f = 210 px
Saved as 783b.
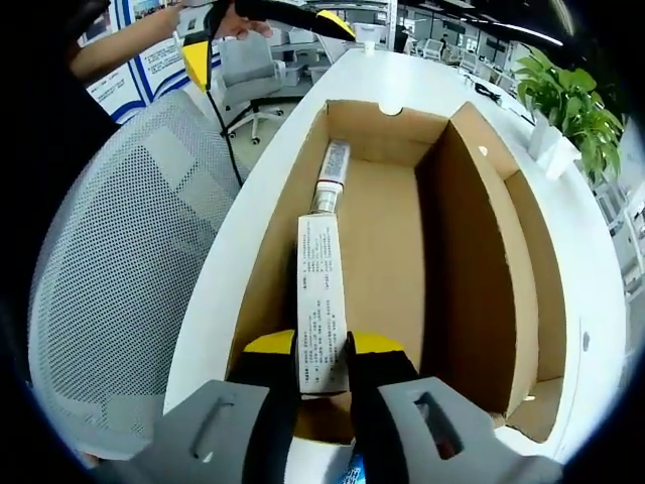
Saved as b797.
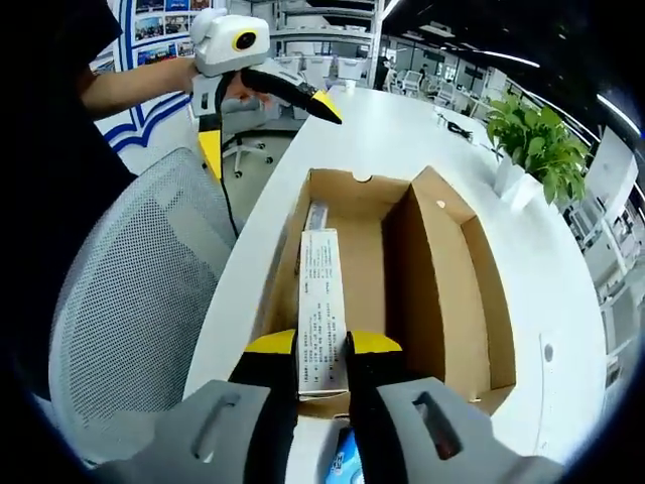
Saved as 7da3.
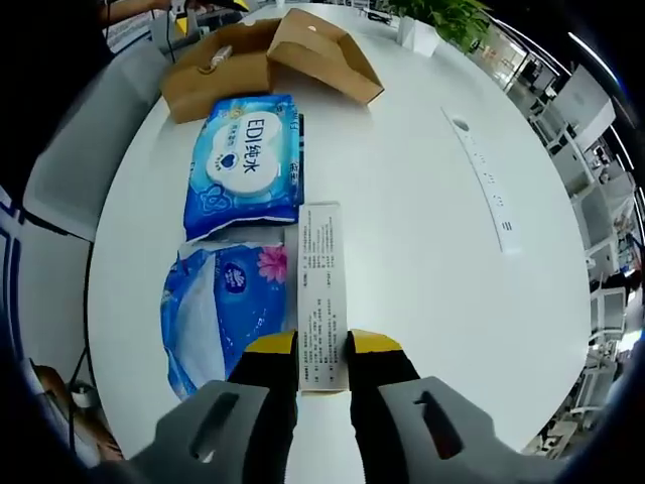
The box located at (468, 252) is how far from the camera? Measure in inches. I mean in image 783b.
5.8 in
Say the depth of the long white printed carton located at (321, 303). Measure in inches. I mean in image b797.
5.0 in
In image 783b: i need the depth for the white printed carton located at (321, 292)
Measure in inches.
4.9 in
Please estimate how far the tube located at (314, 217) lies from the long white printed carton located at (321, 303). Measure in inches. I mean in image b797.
7.9 in
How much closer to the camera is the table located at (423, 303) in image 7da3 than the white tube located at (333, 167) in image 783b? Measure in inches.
1.7 in
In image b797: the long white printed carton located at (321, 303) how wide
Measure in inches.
1.1 in
